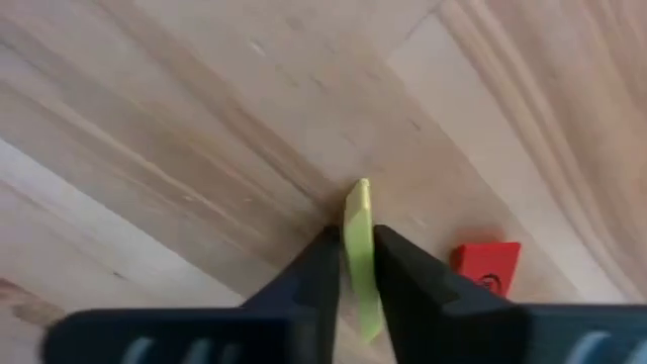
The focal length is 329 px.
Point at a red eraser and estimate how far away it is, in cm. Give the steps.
Position in the image: (485, 268)
Opposite edges: (451, 253), (515, 271)
Size in pixels = √((515 - 451)² + (271 - 253)²) = 66 px
Physical size ≈ 2.3 cm
Distance from the camera = focal length · physical size / size in pixels = 329 · 2.3 / 66 = 11.5 cm
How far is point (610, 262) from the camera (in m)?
0.13
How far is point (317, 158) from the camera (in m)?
0.10
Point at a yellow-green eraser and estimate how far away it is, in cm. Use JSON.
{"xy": [360, 252], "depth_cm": 9.5}
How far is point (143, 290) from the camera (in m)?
0.11
